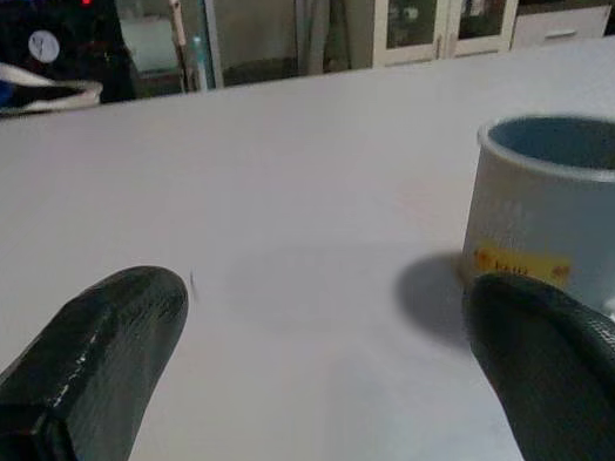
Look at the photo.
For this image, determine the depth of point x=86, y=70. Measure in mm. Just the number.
873
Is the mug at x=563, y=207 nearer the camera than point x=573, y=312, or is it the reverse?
point x=573, y=312
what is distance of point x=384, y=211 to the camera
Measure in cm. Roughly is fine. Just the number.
32
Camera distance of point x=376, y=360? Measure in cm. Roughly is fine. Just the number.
21
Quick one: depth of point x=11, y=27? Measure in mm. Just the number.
844
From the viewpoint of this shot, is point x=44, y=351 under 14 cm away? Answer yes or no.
Yes.
